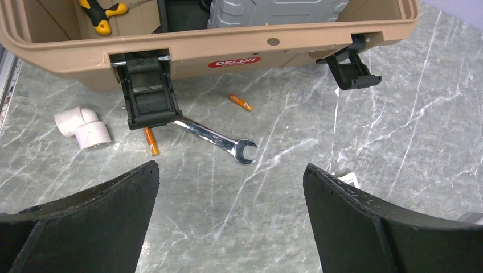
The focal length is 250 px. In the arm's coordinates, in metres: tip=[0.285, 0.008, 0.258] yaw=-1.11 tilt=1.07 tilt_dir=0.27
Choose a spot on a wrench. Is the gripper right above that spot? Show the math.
Wrench: at (233, 146)
Where the gripper would land: (185, 171)
Error right in the picture ≈ 0.074 m
Error up in the picture ≈ 0.041 m
Picture right, in the arm's axes = (cos(yaw), sin(yaw)) = (cos(-1.11), sin(-1.11)) = (0.445, -0.896)
Picture up, in the arm's axes = (-sin(yaw), cos(yaw)) = (0.896, 0.445)
Move = error right * picture right + error up * picture up = 0.074 * (0.445, -0.896) + 0.041 * (0.896, 0.445) = (0.070, -0.048) m
Goal = tip + move = (0.285, 0.008) + (0.070, -0.048) = (0.355, -0.040) m
Distance to move = sqrt(0.070^2 + (-0.048)^2) = 0.085 m
Lined up (within 0.02 m)? 0.085 >= 0.02, so no
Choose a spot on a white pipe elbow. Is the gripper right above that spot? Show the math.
White pipe elbow: at (77, 122)
Where the gripper would land: (185, 171)
Error right in the picture ≈ -0.142 m
Error up in the picture ≈ 0.060 m
Picture right, in the arm's axes = (cos(yaw), sin(yaw)) = (cos(-1.11), sin(-1.11)) = (0.445, -0.896)
Picture up, in the arm's axes = (-sin(yaw), cos(yaw)) = (0.896, 0.445)
Move = error right * picture right + error up * picture up = -0.142 * (0.445, -0.896) + 0.060 * (0.896, 0.445) = (-0.009, 0.154) m
Goal = tip + move = (0.285, 0.008) + (-0.009, 0.154) = (0.276, 0.162) m
Distance to move = sqrt((-0.009)^2 + 0.154^2) = 0.154 m
Lined up (within 0.02 m)? 0.154 >= 0.02, so no
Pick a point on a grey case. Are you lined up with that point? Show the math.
Grey case: at (233, 12)
Where the gripper would land: (185, 171)
Error right in the picture ≈ 0.034 m
Error up in the picture ≈ 0.187 m
Picture right, in the arm's axes = (cos(yaw), sin(yaw)) = (cos(-1.11), sin(-1.11)) = (0.445, -0.896)
Picture up, in the arm's axes = (-sin(yaw), cos(yaw)) = (0.896, 0.445)
Move = error right * picture right + error up * picture up = 0.034 * (0.445, -0.896) + 0.187 * (0.896, 0.445) = (0.183, 0.053) m
Goal = tip + move = (0.285, 0.008) + (0.183, 0.053) = (0.468, 0.061) m
Distance to move = sqrt(0.183^2 + 0.053^2) = 0.191 m
Lined up (within 0.02 m)? 0.191 >= 0.02, so no
